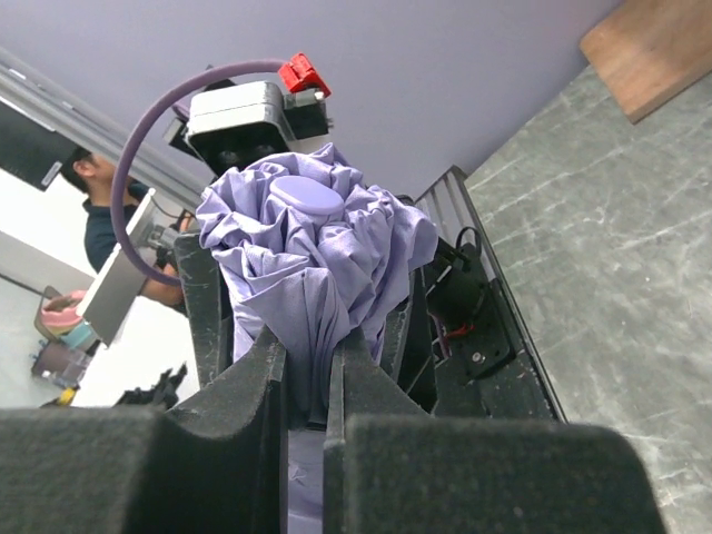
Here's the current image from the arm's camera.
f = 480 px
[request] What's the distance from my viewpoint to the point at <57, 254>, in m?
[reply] 2.93 m
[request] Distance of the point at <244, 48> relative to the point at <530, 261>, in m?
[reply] 0.48 m
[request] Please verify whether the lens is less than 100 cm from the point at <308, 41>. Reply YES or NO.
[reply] YES
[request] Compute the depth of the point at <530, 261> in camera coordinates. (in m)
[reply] 0.55 m
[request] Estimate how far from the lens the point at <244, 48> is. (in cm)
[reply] 67 cm
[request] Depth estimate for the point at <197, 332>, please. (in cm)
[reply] 22 cm
